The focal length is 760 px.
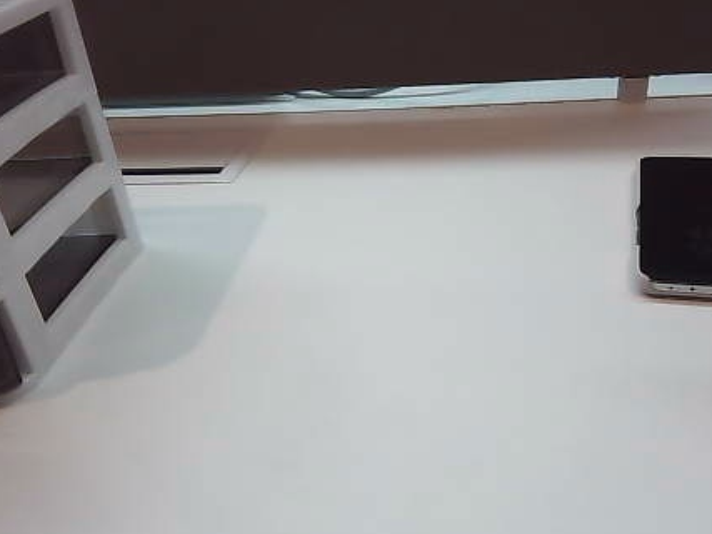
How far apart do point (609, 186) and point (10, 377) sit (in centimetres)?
37.7

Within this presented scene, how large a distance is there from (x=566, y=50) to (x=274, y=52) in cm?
23.7

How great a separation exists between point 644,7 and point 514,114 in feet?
0.408

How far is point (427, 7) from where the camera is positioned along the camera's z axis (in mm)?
604

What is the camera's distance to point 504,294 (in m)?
0.402

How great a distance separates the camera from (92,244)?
439 millimetres

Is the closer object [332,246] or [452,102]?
[332,246]

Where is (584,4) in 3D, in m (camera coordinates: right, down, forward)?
(0.171, -0.196, 0.581)

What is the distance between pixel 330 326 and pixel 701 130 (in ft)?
1.165

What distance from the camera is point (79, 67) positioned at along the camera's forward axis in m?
0.410

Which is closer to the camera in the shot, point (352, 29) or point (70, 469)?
point (70, 469)

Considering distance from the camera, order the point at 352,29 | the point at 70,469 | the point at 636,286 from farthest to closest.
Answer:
the point at 352,29
the point at 636,286
the point at 70,469

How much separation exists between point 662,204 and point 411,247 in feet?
0.498

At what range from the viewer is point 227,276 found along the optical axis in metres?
0.446

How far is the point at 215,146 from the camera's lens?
640mm

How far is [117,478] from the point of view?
12.12 inches

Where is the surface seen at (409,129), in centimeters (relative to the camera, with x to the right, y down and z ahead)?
(4.4, -11.3, 63.4)

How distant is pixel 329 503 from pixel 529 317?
15.2 cm

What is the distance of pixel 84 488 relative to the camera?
0.999 ft

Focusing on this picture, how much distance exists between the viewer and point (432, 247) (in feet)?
1.490

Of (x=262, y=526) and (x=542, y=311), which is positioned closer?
(x=262, y=526)

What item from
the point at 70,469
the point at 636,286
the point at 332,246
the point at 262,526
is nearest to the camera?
the point at 262,526

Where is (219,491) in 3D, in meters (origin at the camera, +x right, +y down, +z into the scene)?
(-0.054, 0.089, 0.296)
